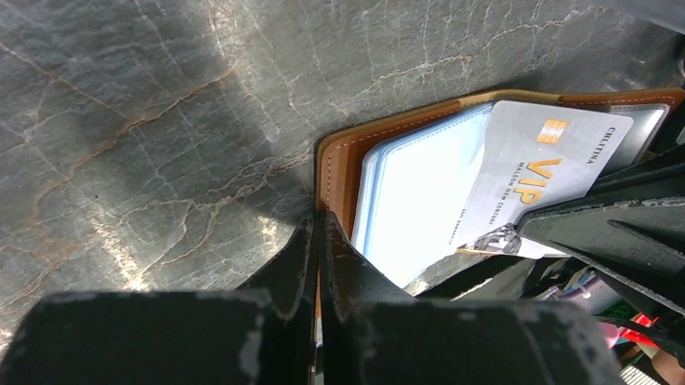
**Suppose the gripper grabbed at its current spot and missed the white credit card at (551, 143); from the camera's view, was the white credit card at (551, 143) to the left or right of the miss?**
right

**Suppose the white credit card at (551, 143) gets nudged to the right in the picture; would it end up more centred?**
no

